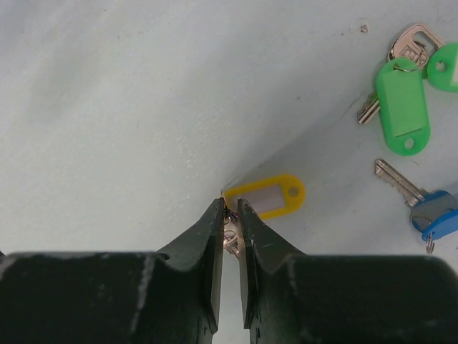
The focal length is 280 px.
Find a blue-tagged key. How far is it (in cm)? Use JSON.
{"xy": [434, 211], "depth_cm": 14.1}
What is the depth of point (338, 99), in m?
0.146
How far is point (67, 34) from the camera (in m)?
0.156
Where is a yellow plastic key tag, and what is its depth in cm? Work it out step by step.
Pixel: (277, 196)
Edge pixels: (261, 180), (271, 217)
Span in the image = sqrt((271 - 261)^2 + (217 - 180)^2) = 38 px
Real span ≈ 2.1 cm
Distance = focal length * real span / span in the image = 280 * 2.1 / 38 = 15.5 cm
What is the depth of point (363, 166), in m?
0.149
